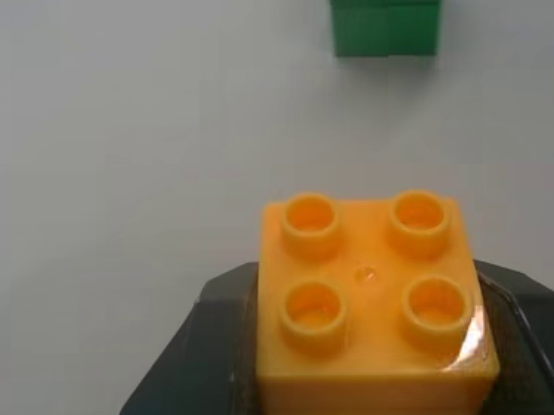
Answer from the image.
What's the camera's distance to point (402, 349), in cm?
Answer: The depth is 7.3 centimetres.
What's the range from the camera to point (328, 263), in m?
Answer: Maybe 0.083 metres.
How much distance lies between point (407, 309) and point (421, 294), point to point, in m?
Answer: Close to 0.005 metres.
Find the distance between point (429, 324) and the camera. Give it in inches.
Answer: It's about 2.8 inches away.
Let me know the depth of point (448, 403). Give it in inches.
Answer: Looks like 3.0 inches.
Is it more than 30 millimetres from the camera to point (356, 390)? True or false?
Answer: True
